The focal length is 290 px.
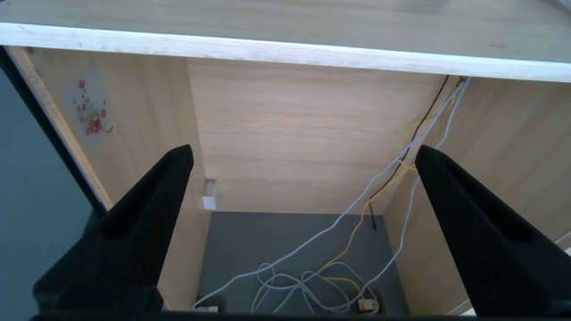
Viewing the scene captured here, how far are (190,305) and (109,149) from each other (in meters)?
0.68

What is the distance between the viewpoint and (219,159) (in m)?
0.94

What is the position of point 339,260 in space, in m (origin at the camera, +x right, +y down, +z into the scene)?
(0.195, 0.320, 1.072)

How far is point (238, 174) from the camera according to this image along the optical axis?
100.0 centimetres

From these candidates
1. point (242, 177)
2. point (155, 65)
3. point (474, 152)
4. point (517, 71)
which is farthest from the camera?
point (242, 177)

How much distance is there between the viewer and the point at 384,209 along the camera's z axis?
1.17 metres

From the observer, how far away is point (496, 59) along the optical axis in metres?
0.23

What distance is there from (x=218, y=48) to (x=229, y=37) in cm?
1.2

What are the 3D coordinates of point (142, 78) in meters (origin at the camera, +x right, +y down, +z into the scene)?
(-0.222, -0.145, 0.464)

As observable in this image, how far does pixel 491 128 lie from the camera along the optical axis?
67.4 centimetres

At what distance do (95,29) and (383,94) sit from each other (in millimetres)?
716

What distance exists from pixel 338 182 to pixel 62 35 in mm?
920

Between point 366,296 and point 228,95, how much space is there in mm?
778

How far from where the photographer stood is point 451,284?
2.612ft

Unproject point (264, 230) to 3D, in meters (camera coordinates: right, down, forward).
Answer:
(-0.075, 0.223, 1.124)

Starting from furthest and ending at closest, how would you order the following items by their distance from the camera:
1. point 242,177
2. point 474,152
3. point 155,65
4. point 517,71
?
1. point 242,177
2. point 474,152
3. point 155,65
4. point 517,71

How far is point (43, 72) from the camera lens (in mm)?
257

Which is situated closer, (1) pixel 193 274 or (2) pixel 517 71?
(2) pixel 517 71

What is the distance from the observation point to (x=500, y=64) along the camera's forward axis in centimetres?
23.2

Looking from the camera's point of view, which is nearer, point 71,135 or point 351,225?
point 71,135

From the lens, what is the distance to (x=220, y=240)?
1.09 m

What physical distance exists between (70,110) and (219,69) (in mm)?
464

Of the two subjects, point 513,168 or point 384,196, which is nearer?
point 513,168
